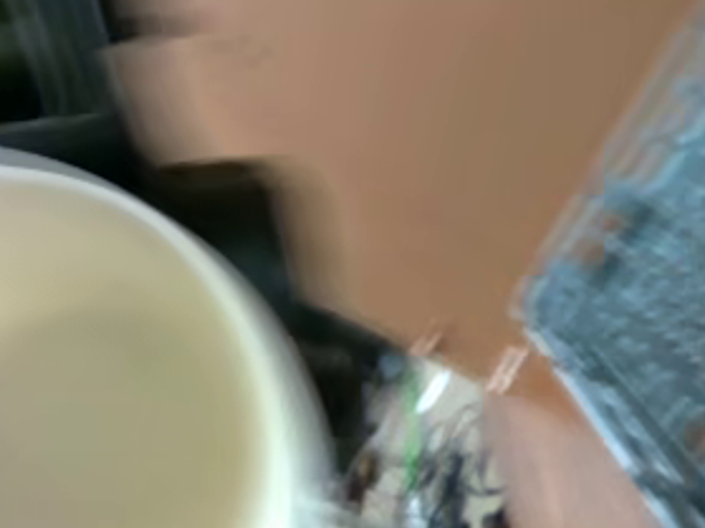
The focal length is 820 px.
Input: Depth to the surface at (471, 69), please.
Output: 866 mm
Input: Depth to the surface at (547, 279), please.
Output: 795 mm
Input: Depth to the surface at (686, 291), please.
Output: 690 mm
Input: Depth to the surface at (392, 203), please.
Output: 912 mm
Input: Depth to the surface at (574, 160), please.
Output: 905 mm
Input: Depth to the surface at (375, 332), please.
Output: 963 mm
